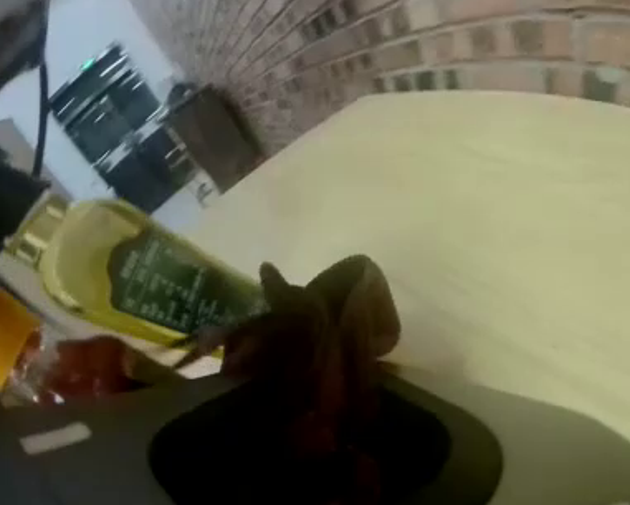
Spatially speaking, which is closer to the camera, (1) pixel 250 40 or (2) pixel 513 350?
(2) pixel 513 350

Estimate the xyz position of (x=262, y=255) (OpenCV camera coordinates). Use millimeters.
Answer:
(-59, 4, 276)

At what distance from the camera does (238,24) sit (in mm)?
754

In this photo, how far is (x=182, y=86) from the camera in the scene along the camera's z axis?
244.4cm

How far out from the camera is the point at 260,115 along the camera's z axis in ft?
4.476

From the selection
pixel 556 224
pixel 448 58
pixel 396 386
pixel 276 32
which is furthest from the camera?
pixel 276 32

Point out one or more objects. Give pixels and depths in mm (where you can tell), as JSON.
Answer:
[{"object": "table", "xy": [511, 237], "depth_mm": 142}, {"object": "oil bottle", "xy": [131, 269]}, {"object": "bunched dark brown cloth", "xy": [321, 318], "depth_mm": 95}]

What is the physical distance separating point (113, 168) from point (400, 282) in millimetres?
4892

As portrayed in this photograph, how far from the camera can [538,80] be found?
0.214m

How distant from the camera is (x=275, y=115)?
1.174m

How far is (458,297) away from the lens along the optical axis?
5.46 inches

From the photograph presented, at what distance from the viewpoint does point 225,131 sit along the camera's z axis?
66.23 inches

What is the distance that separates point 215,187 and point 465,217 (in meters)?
1.999

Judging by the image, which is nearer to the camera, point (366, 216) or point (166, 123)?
point (366, 216)

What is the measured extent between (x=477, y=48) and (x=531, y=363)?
0.408m

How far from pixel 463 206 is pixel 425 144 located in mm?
128

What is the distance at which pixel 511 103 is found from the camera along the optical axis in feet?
0.790

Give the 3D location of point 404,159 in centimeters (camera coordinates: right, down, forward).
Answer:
(10.4, -10.8, 26.9)
